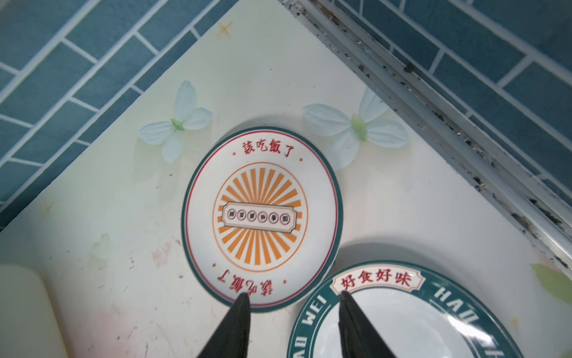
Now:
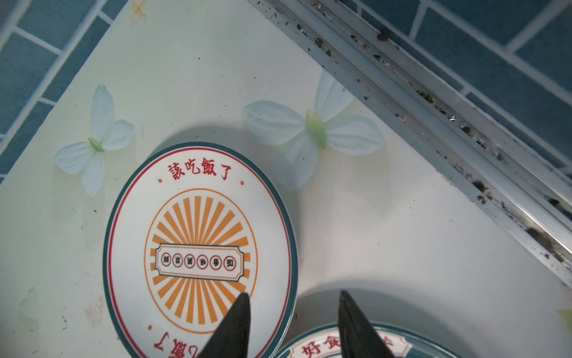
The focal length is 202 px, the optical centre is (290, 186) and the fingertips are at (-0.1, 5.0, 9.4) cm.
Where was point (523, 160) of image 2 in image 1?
[510, 168]
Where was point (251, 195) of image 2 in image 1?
[307, 169]
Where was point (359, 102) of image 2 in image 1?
[392, 111]
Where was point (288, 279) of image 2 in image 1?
[334, 231]
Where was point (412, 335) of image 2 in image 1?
[426, 270]
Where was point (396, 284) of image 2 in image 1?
[413, 240]
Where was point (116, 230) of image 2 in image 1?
[193, 189]
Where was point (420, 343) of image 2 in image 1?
[432, 277]
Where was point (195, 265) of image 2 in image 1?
[256, 219]
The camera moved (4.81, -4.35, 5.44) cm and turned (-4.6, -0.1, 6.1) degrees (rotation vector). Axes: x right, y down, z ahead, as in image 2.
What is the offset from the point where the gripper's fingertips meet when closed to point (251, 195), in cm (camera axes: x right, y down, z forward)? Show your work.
Match in image 1: (307, 169)
Lens distortion: small
With the camera's turn undone = (307, 169) rotated by (4.6, 0.1, -6.1) degrees = (305, 151)
Disparity in x = 305 - 251 = 54 px
Pixels from centre = 305 - 290 = 15 px
Depth = (focal length * move right - pixels from centre * move ahead) / disparity = (202 * 4.81 - 15 * 5.44) / 54 = (971.62 - 81.6) / 54 = 890.02 / 54 = 16.5 cm
Right of the camera = (x - centre x) * depth / focal length = (251 - 290) * 16.5 / 202 = -3.2 cm
Down from the camera = (y - centre y) * depth / focal length = (195 - 186) * 16.5 / 202 = 0.7 cm
From the fingertips = (right, down, depth) - fingertips = (-3.2, 0.7, 16.5) - (-0.1, 5.0, 9.4) = (-3.1, -4.3, 7.1) cm
Between the fingers? no
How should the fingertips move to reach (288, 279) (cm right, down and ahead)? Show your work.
Match in image 1: (334, 231)
Lens distortion: small
With the camera's turn undone = (334, 231) rotated by (4.6, 0.1, -6.1) degrees = (337, 209)
Disparity in y = 209 - 279 = -70 px
Pixels from centre = 209 - 186 = 23 px
Depth = (focal length * move down - pixels from centre * move ahead) / disparity = (202 * (-4.35) - 23 * 5.44) / (-70) = (-878.7 - 125.12) / (-70) = -1003.82 / (-70) = 14.3 cm
Right of the camera: about -0.1 cm
Down from the camera: about 6.1 cm
From the fingertips = (right, down, depth) - fingertips = (-0.1, 6.1, 14.3) - (-0.1, 5.0, 9.4) = (0.0, 1.1, 4.9) cm
Between the fingers? no
